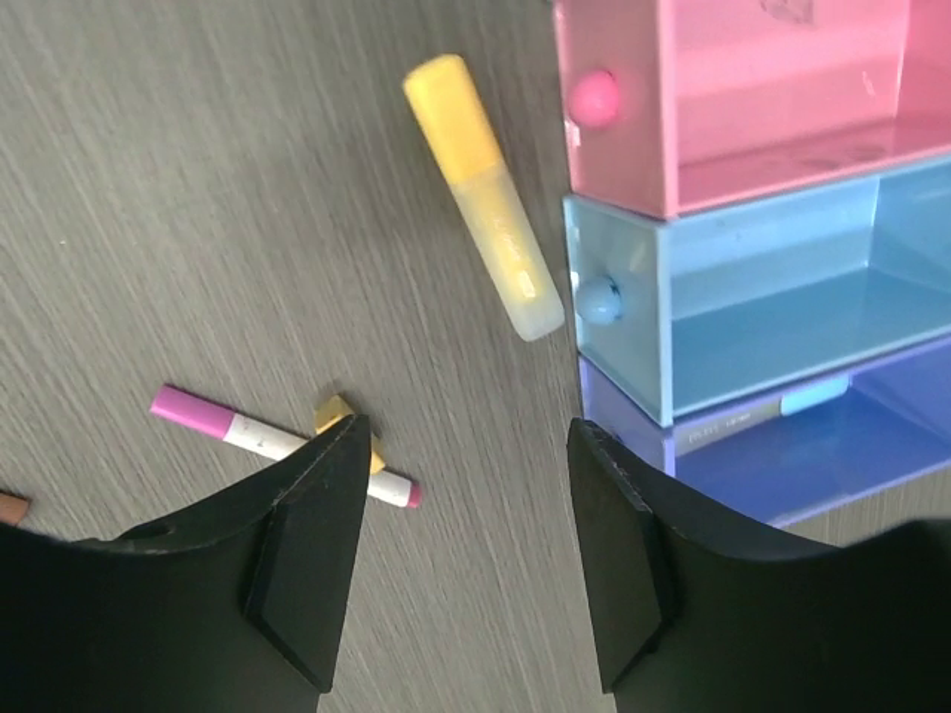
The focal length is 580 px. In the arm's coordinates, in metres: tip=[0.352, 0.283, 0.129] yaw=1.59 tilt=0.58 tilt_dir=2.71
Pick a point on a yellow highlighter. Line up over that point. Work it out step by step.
Yellow highlighter: pixel (440, 89)
Spot straight below the gripper: (399, 311)
Gap right in the image ≈ 0.015 m
Gap up in the image ≈ 0.085 m
Image right, in the arm's axes = (cos(yaw), sin(yaw)) = (cos(1.59), sin(1.59)) = (-0.019, 1.000)
Image up, in the arm's axes = (-sin(yaw), cos(yaw)) = (-1.000, -0.019)
Move = gap right * image right + gap up * image up = 0.015 * (-0.019, 1.000) + 0.085 * (-1.000, -0.019) = (-0.085, 0.013) m
New position = tip + move = (0.352, 0.283) + (-0.085, 0.013) = (0.267, 0.296) m
Length of the move = sqrt((-0.085)^2 + 0.013^2) = 0.086 m
Already lined up (within 0.02 m)? 0.086 >= 0.02, so no
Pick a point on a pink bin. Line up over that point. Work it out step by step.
Pink bin: pixel (705, 104)
Spot straight below the gripper: (399, 311)
Gap right in the image ≈ 0.133 m
Gap up in the image ≈ 0.084 m
Image right, in the arm's axes = (cos(yaw), sin(yaw)) = (cos(1.59), sin(1.59)) = (-0.019, 1.000)
Image up, in the arm's axes = (-sin(yaw), cos(yaw)) = (-1.000, -0.019)
Move = gap right * image right + gap up * image up = 0.133 * (-0.019, 1.000) + 0.084 * (-1.000, -0.019) = (-0.087, 0.131) m
New position = tip + move = (0.352, 0.283) + (-0.087, 0.131) = (0.265, 0.414) m
Length of the move = sqrt((-0.087)^2 + 0.131^2) = 0.157 m
Already lined up (within 0.02 m)? 0.157 >= 0.02, so no
